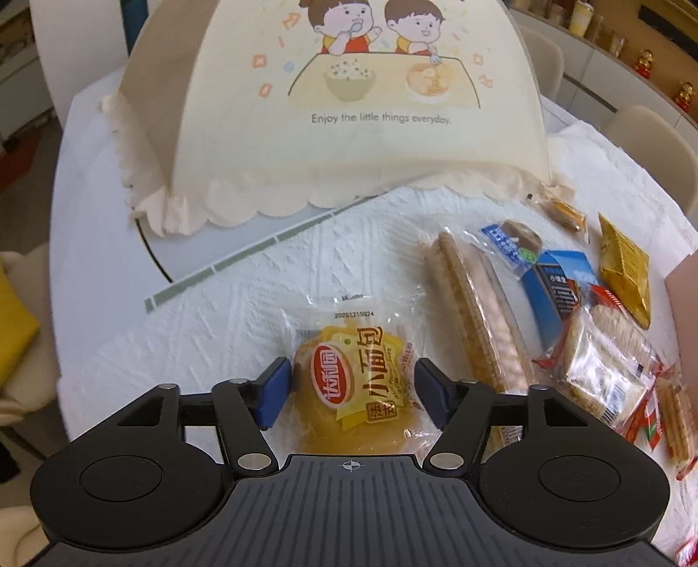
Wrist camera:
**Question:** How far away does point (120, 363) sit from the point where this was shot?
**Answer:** Its depth is about 0.159m.

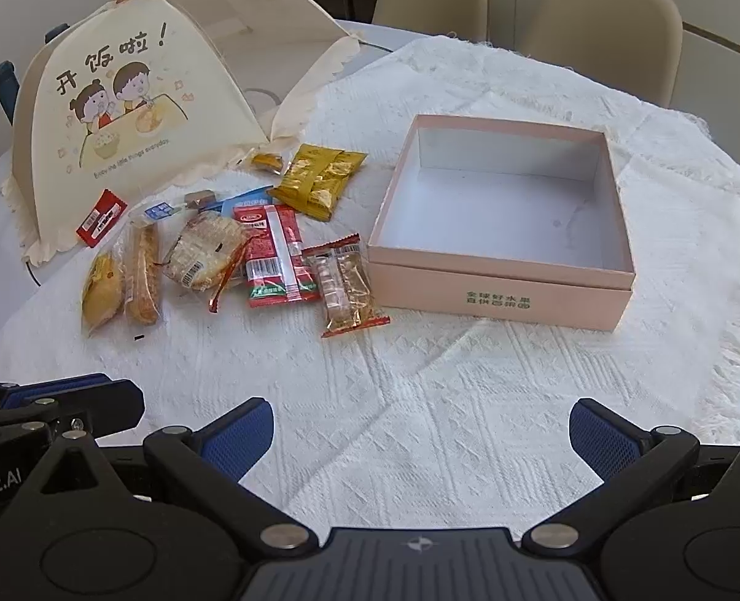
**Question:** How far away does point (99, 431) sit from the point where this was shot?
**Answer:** Its depth is about 0.132m.

